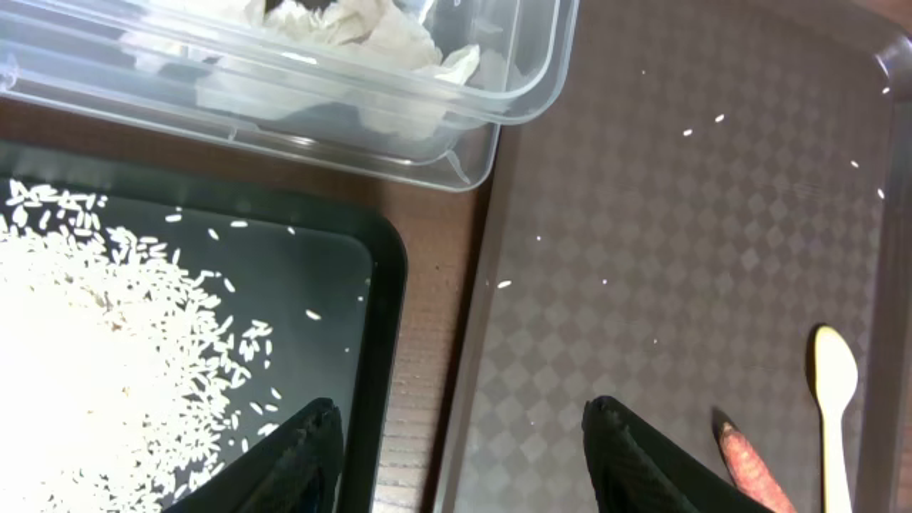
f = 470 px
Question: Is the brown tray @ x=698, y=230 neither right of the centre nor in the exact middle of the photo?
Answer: no

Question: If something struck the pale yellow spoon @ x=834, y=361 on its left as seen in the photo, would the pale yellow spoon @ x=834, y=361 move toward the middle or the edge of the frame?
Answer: the edge

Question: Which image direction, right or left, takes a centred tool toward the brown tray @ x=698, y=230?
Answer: right

